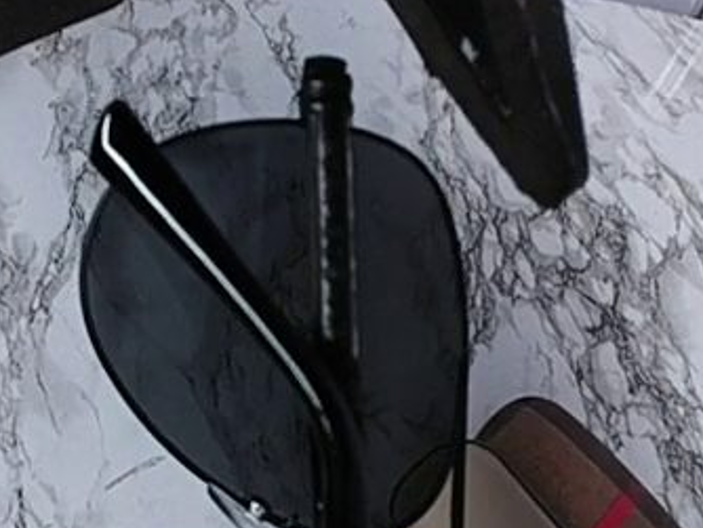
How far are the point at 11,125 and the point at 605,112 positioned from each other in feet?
1.36

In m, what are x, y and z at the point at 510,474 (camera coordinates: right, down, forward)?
(0.068, 0.088, 0.294)

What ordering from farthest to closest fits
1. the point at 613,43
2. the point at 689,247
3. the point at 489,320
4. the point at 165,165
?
1. the point at 613,43
2. the point at 689,247
3. the point at 489,320
4. the point at 165,165

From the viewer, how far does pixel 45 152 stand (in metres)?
0.39

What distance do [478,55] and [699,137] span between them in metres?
0.51

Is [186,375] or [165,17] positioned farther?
[165,17]

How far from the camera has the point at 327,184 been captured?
3.31 inches

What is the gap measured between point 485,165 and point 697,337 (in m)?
0.17

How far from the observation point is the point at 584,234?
0.44 meters

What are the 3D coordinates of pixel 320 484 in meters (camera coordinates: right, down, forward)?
(-0.003, 0.024, 0.078)

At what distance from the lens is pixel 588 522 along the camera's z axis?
28.3 cm

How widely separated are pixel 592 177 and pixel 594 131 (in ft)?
0.17

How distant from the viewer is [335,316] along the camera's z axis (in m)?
0.08

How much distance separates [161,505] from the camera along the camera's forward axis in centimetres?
28.6

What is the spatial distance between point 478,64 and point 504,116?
12 millimetres

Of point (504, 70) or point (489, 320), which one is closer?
point (504, 70)

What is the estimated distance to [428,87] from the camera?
49.1 centimetres

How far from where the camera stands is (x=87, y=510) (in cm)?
27.7

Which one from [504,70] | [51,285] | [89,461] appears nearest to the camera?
[504,70]

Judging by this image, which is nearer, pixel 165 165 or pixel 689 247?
pixel 165 165

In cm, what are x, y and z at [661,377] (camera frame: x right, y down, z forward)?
(17.8, 6.3, 38.6)

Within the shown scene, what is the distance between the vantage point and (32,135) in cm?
39.0
